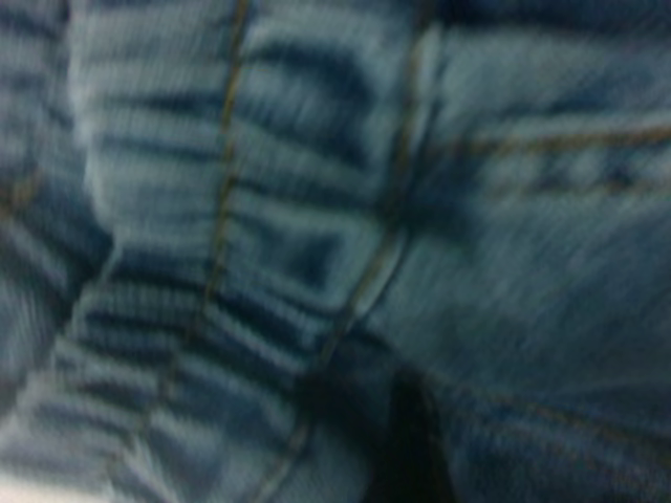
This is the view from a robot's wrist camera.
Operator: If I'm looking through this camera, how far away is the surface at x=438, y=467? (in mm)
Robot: approximately 97 mm
